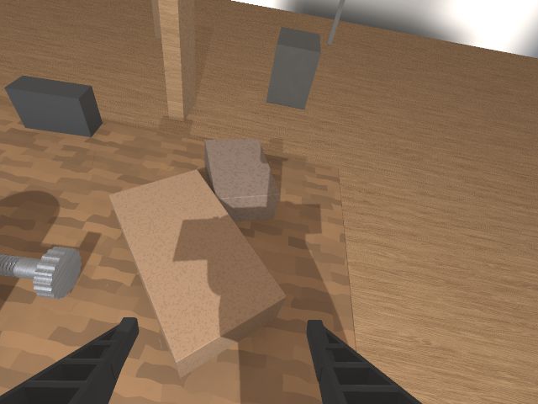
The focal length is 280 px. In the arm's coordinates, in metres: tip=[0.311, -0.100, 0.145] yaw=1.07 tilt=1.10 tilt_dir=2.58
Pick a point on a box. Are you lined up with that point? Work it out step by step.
Box: pixel (195, 268)
Spot straight below the gripper: (210, 398)
Offset right in the picture ~ -0.024 m
Offset up in the picture ~ 0.093 m
Picture right, in the arm's axes = (cos(yaw), sin(yaw)) = (cos(1.07), sin(1.07)) = (0.480, 0.877)
Picture up, in the arm's axes = (-sin(yaw), cos(yaw)) = (-0.877, 0.480)
Move = offset right * picture right + offset up * picture up = -0.024 * (0.480, 0.877) + 0.093 * (-0.877, 0.480) = (-0.093, 0.024) m
Target = tip + move = (0.311, -0.100) + (-0.093, 0.024) = (0.218, -0.076) m
Distance to move = sqrt((-0.093)**2 + 0.024**2) = 0.096 m
Lined up (within 0.02 m)? 0.096 >= 0.02, so no
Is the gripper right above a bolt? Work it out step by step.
Bolt: pixel (48, 273)
Spot straight below the gripper: (210, 398)
Offset right in the picture ~ -0.153 m
Offset up in the picture ~ 0.082 m
Picture right, in the arm's axes = (cos(yaw), sin(yaw)) = (cos(1.07), sin(1.07)) = (0.480, 0.877)
Picture up, in the arm's axes = (-sin(yaw), cos(yaw)) = (-0.877, 0.480)
Move = offset right * picture right + offset up * picture up = -0.153 * (0.480, 0.877) + 0.082 * (-0.877, 0.480) = (-0.145, -0.095) m
Target = tip + move = (0.311, -0.100) + (-0.145, -0.095) = (0.166, -0.195) m
Distance to move = sqrt((-0.145)**2 + (-0.095)**2) = 0.173 m
Lined up (within 0.02 m)? 0.173 >= 0.02, so no
